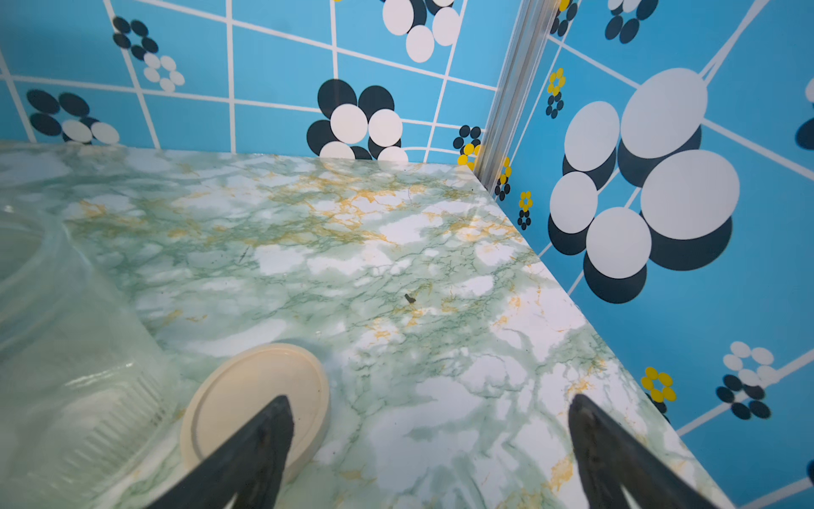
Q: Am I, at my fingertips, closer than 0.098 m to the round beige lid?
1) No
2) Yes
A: 1) No
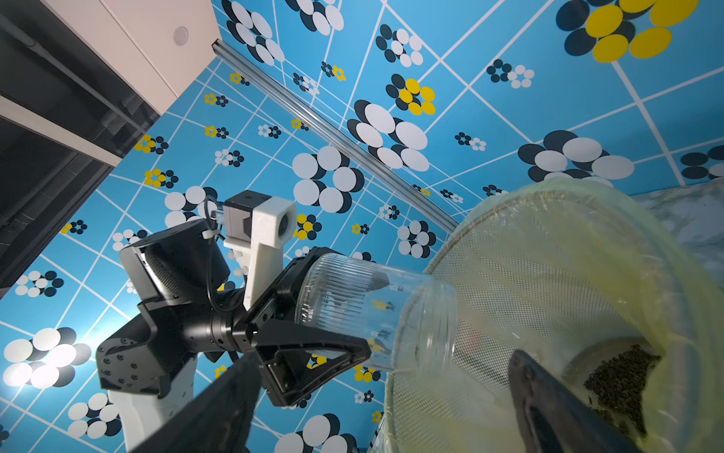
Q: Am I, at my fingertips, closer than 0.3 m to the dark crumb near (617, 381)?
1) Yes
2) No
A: 2) No
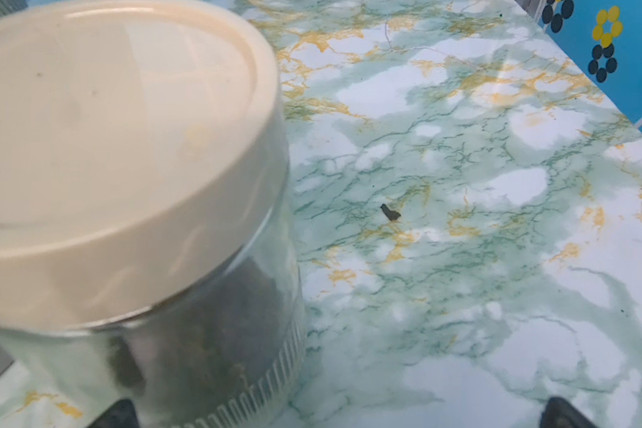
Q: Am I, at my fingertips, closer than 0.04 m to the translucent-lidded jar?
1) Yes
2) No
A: 2) No
